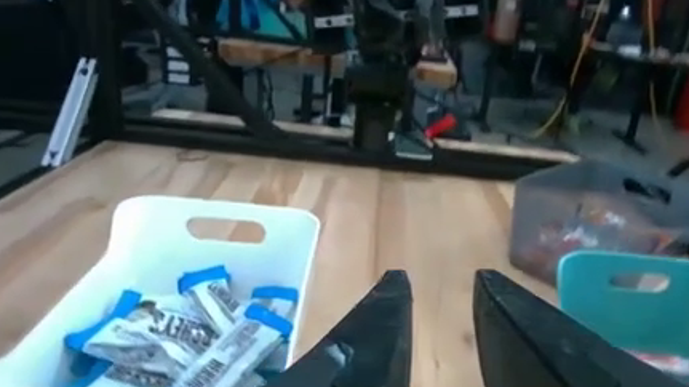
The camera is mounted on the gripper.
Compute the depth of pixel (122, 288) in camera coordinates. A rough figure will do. 15 inches
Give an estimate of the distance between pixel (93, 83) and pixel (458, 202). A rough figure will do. 19 inches
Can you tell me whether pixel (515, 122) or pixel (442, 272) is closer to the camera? Pixel (442, 272)
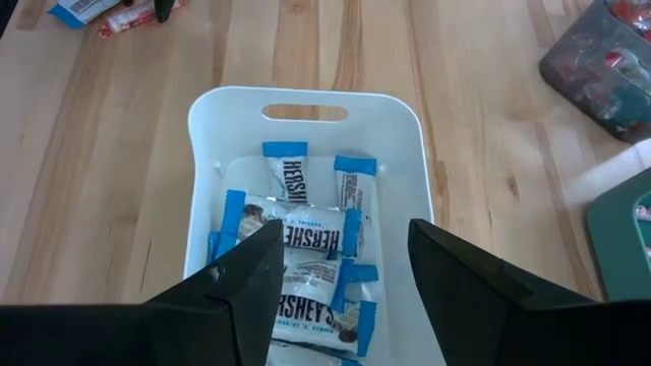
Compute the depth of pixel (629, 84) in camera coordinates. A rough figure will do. 11 inches
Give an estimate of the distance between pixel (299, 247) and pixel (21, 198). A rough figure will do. 8 inches
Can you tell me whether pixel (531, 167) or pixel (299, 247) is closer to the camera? Pixel (299, 247)
